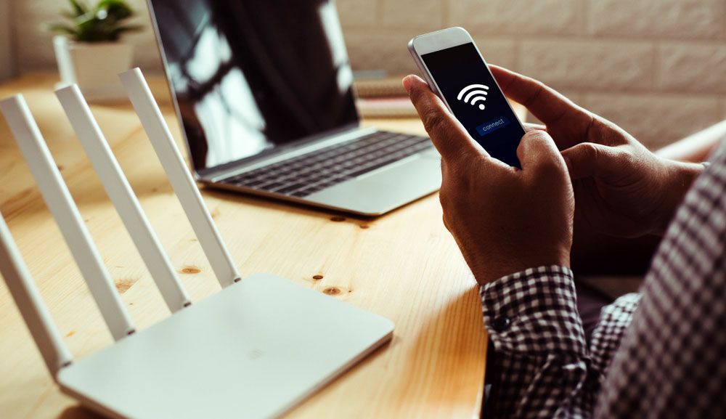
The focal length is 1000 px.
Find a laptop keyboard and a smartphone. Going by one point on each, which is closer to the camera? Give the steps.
Laptop keyboard: at (331, 165), depth ≈ 102.3 cm
Smartphone: at (469, 91), depth ≈ 82.6 cm
Compare the depths: 82.6 < 102.3
Answer: smartphone
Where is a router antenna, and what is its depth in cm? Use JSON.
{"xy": [123, 197], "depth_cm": 70.5}
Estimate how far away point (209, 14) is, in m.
1.033
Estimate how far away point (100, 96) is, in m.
1.292
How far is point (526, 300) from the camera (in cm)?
71.5
